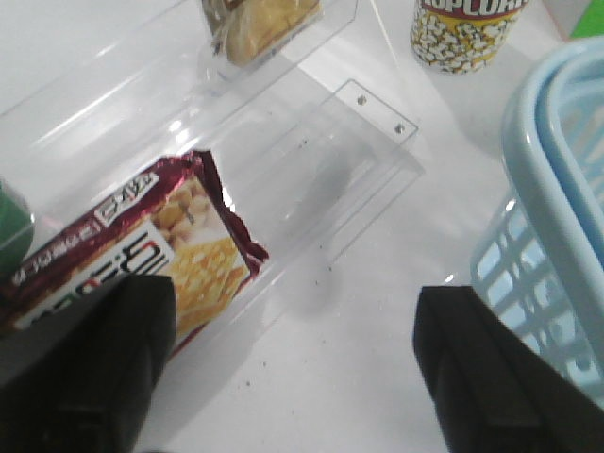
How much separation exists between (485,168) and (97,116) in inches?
14.06

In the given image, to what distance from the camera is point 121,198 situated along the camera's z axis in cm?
25.7

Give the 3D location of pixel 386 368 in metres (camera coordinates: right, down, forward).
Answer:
(0.060, 0.116, 0.332)

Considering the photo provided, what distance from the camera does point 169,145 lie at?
42.0 centimetres

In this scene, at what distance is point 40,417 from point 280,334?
28.1 cm

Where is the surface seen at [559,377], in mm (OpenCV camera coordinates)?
(43, 29, 78)

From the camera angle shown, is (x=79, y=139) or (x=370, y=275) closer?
(x=370, y=275)

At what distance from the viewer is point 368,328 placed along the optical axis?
1.130 feet

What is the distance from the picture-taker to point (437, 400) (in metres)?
0.091

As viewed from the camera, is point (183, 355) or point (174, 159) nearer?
point (174, 159)

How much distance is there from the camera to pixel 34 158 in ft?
1.359

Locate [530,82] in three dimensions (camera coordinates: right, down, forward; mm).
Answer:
(104, -56, 212)

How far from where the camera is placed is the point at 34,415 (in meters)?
0.068

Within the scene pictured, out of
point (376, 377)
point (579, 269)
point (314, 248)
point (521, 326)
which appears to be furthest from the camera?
point (314, 248)

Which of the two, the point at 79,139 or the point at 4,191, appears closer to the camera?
the point at 4,191

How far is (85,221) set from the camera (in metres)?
0.255

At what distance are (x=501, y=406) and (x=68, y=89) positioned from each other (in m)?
0.482

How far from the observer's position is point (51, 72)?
463mm

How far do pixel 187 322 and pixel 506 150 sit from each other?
22.1 cm

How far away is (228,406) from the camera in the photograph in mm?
320

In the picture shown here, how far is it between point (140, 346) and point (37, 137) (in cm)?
40.9

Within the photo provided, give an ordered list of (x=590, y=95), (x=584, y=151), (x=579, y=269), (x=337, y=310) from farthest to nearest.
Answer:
(x=337, y=310) > (x=584, y=151) > (x=590, y=95) > (x=579, y=269)

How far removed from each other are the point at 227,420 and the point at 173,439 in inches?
1.47
